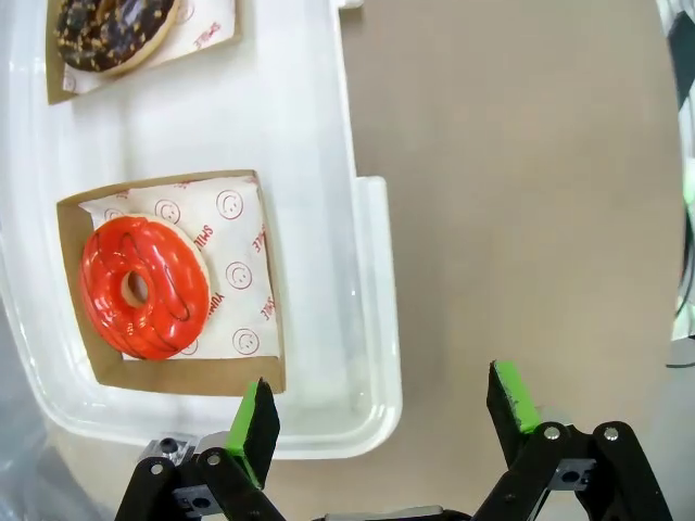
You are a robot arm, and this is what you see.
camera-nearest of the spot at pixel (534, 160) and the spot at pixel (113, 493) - The spot at pixel (534, 160)
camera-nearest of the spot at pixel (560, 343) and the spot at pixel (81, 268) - The spot at pixel (81, 268)
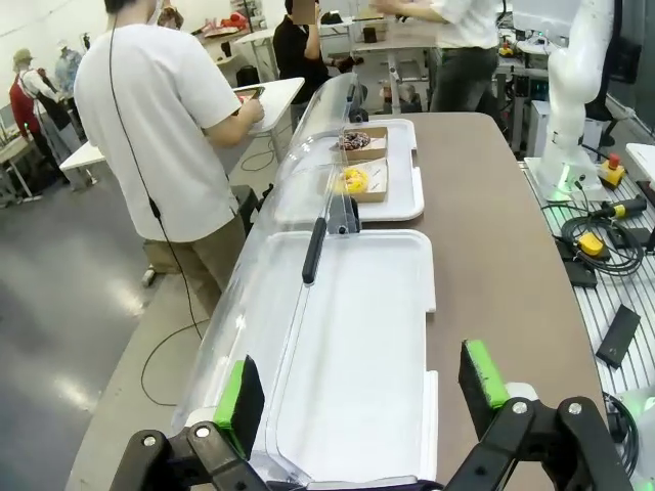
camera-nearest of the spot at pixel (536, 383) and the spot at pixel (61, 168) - The spot at pixel (536, 383)
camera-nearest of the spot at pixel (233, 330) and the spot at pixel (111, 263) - The spot at pixel (233, 330)
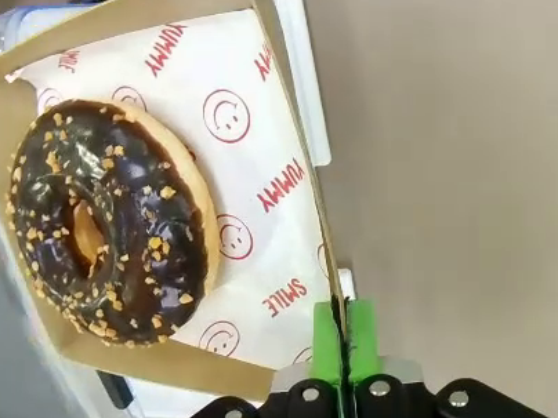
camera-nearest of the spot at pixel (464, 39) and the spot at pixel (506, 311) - The spot at pixel (464, 39)
